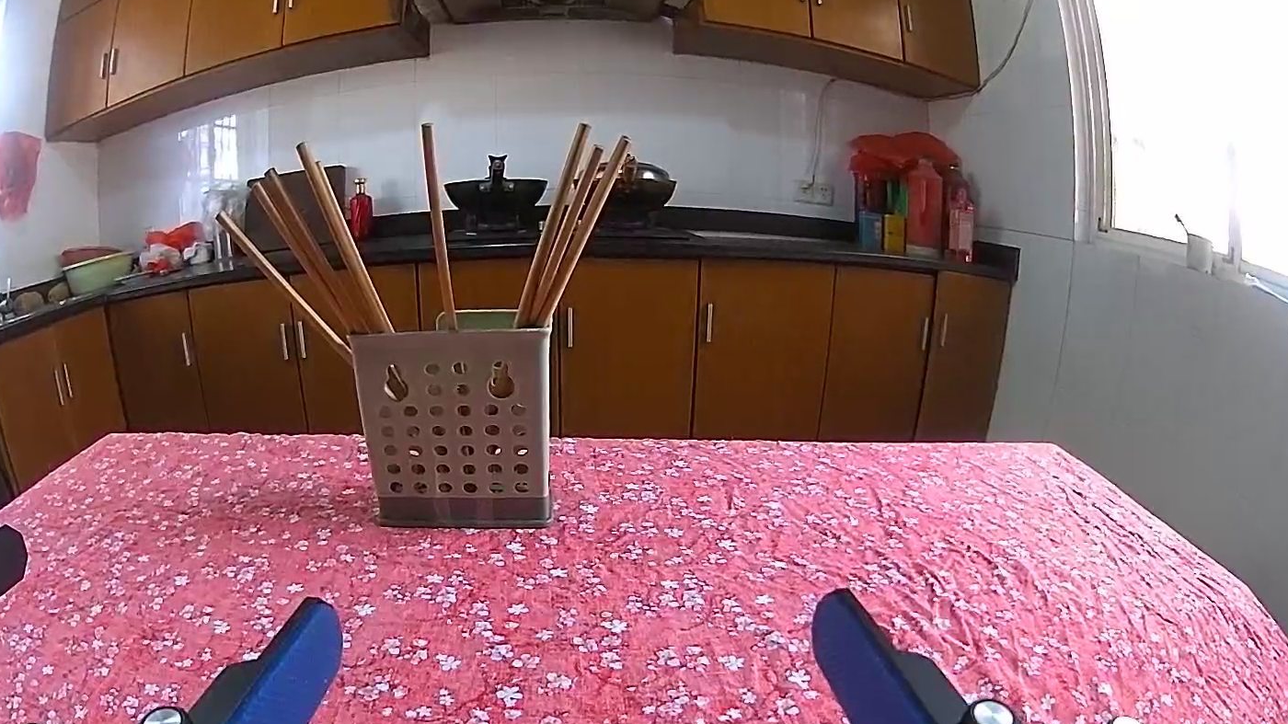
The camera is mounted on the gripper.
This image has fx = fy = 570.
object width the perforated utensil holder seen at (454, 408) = 5.0 in
